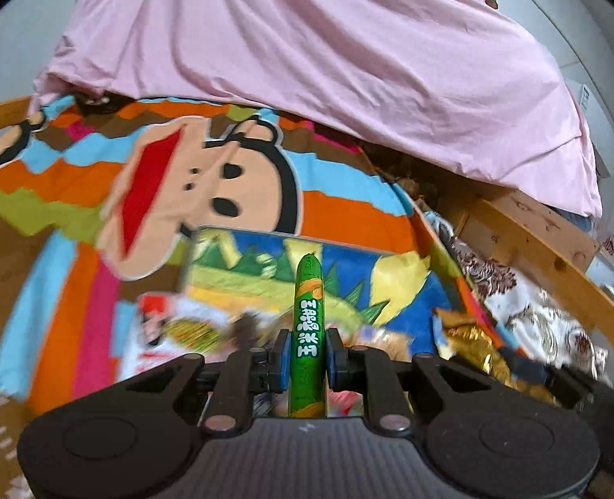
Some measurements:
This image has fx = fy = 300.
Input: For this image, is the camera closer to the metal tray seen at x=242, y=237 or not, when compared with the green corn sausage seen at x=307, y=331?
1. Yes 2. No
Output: 2
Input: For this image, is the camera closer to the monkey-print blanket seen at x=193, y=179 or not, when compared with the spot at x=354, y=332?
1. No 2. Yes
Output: 1
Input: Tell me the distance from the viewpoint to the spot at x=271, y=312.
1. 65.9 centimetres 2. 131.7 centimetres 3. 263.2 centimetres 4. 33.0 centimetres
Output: 4
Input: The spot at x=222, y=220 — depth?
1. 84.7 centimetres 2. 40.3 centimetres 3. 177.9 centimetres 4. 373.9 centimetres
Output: 2
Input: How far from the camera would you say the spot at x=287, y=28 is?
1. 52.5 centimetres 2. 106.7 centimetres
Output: 1
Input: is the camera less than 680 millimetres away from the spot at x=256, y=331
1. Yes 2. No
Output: 1
